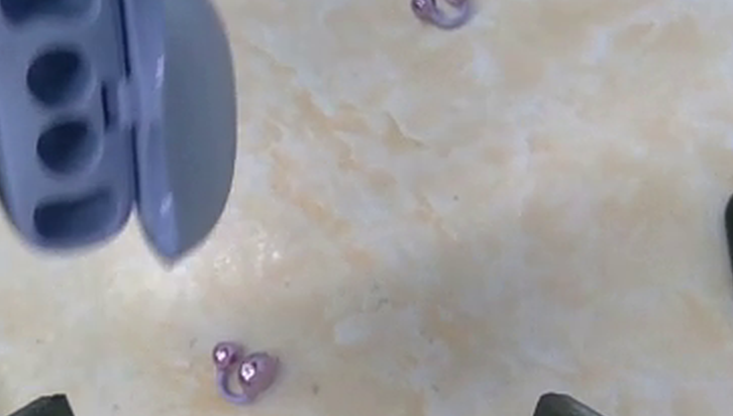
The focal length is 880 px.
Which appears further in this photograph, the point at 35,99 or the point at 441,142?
the point at 441,142

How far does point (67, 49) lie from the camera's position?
169 mm

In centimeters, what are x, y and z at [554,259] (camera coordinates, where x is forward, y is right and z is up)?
(39.9, 8.4, -2.4)

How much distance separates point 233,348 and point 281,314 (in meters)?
0.028

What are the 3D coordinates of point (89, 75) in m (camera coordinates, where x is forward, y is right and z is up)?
(0.172, -0.054, 0.026)

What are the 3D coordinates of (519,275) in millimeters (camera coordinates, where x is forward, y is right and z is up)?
(397, 69, -31)

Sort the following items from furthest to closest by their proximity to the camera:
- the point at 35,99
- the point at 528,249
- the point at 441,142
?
the point at 441,142 → the point at 528,249 → the point at 35,99

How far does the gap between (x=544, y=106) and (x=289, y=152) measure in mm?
126

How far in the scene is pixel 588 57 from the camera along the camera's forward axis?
444mm

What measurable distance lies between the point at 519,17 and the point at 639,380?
0.638 feet

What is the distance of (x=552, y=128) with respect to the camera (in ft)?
1.406

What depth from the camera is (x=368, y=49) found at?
1.503 feet

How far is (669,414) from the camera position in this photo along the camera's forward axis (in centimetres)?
36.4

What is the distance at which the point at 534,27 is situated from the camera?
0.455 metres

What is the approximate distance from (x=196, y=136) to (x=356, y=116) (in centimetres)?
27.5

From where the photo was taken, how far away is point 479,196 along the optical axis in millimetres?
416

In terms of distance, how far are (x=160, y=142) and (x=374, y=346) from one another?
235 millimetres

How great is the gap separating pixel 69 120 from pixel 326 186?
25.5 centimetres

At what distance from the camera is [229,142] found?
6.90 inches

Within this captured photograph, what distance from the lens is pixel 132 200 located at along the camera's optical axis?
18.5 centimetres

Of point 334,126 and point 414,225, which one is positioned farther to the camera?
point 334,126

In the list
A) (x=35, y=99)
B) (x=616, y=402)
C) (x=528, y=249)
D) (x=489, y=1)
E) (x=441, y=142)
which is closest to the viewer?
(x=35, y=99)

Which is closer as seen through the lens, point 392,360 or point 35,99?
point 35,99
